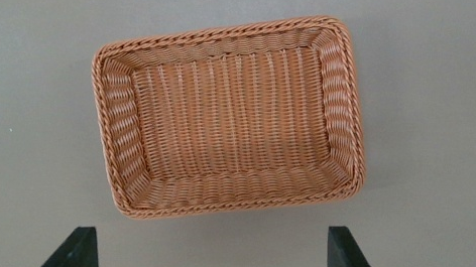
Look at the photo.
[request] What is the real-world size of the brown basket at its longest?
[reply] 344 millimetres
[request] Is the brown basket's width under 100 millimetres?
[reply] No
